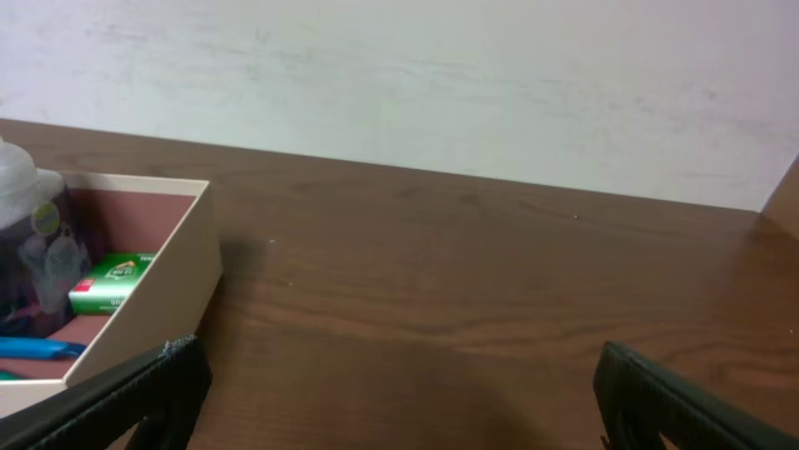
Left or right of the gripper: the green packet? left
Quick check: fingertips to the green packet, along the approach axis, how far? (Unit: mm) 177 mm
